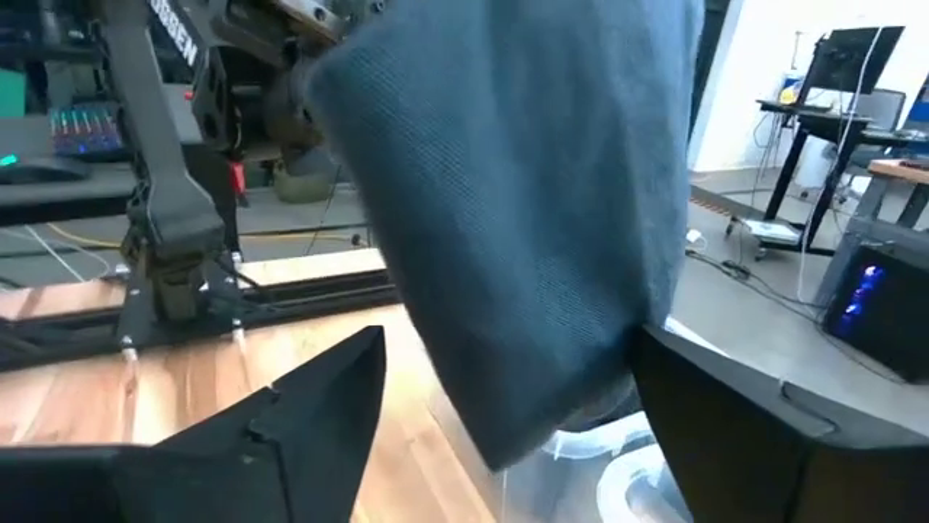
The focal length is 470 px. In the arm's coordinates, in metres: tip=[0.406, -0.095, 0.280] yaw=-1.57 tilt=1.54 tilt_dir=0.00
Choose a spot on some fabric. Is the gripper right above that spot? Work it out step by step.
Fabric: pixel (501, 106)
Going straight down, the gripper lands at: (517, 341)
Gap right in the image: about -0.009 m
Gap up in the image: about -0.003 m
Image right, in the arm's axes = (cos(yaw), sin(yaw)) = (cos(-1.57), sin(-1.57)) = (0.001, -1.000)
Image up, in the arm's axes = (-sin(yaw), cos(yaw)) = (1.000, 0.001)
Move = gap right * image right + gap up * image up = -0.009 * (0.001, -1.000) + (-0.003) * (1.000, 0.001) = (-0.003, 0.009) m
New position = tip + move = (0.406, -0.095) + (-0.003, 0.009) = (0.403, -0.086) m
Length of the move = sqrt((-0.003)^2 + 0.009^2) = 0.009 m
Lined up (within 0.02 m)? 0.009 < 0.02, so yes
